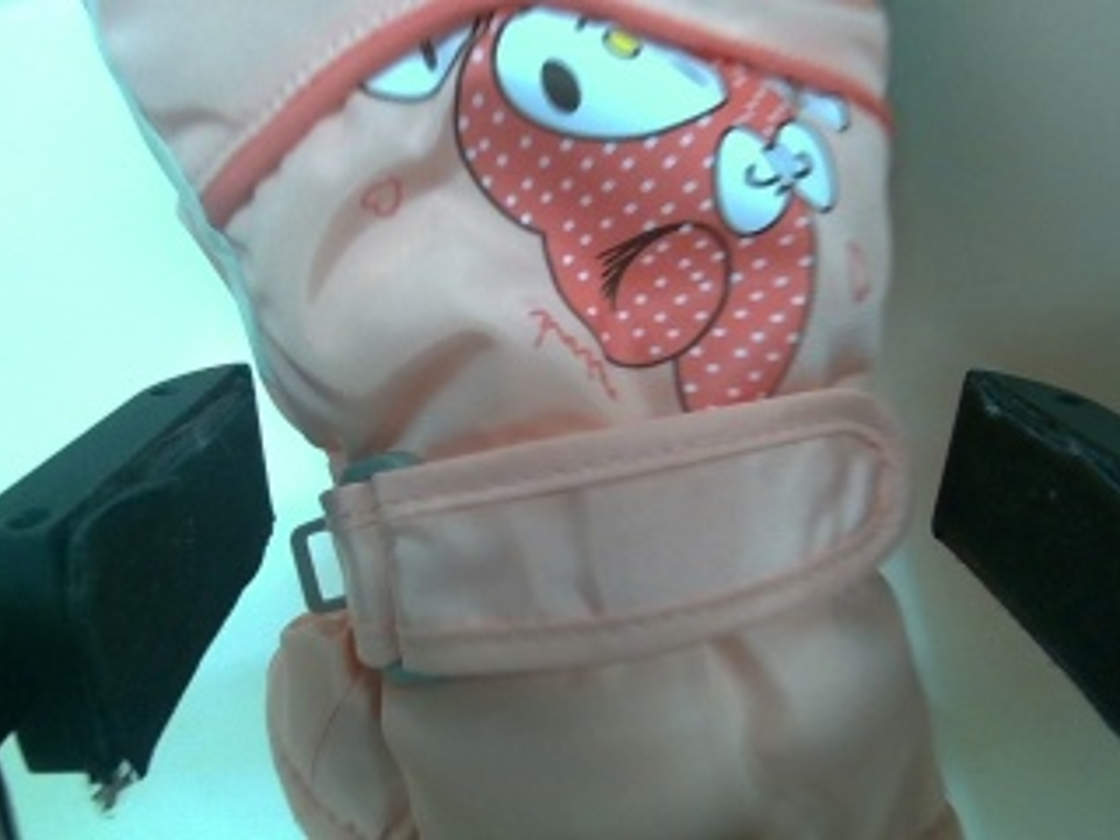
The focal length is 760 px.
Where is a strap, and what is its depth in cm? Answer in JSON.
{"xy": [582, 551], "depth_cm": 6.6}
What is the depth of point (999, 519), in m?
0.086
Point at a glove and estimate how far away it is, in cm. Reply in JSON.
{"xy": [533, 208], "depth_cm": 8.1}
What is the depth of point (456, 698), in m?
0.069
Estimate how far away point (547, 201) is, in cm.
8.0
